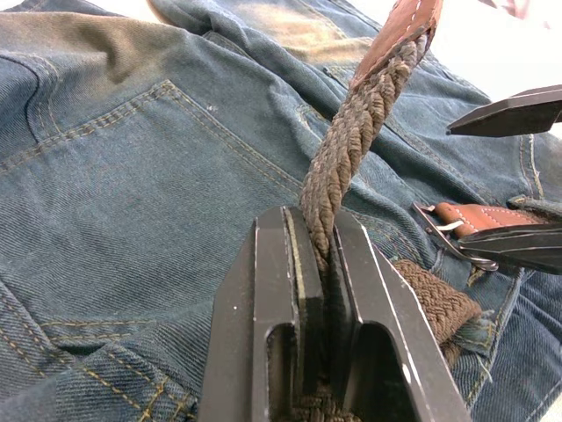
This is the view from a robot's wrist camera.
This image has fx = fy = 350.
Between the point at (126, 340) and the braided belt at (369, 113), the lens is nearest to the braided belt at (369, 113).
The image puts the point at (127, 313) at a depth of 14 cm.
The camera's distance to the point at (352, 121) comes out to 8 cm.
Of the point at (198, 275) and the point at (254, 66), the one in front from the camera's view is the point at (198, 275).
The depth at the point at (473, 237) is 17 cm.
